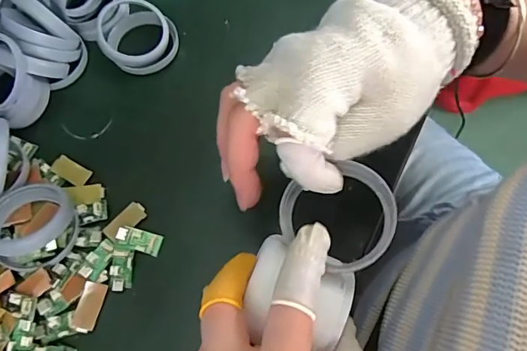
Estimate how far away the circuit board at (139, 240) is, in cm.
32.5
